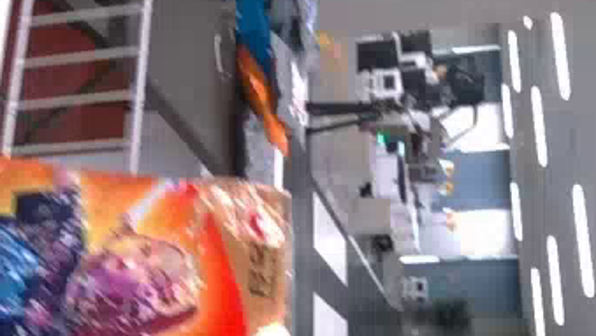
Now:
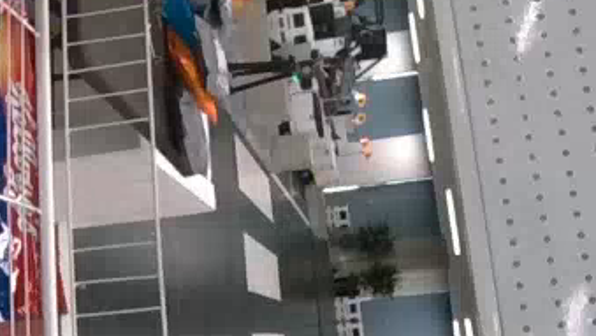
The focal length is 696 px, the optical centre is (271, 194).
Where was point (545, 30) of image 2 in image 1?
out of view
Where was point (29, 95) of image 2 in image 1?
out of view
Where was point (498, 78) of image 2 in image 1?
out of view
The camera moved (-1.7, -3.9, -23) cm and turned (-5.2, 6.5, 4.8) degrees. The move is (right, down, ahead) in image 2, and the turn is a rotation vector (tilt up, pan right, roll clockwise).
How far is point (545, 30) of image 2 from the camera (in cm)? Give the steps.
Match in image 1: out of view, so can't triangulate
Depth by eye ≈ 54.7 cm
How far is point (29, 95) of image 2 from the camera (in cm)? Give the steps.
Match in image 1: out of view, so can't triangulate
Depth by eye ≈ 59.5 cm
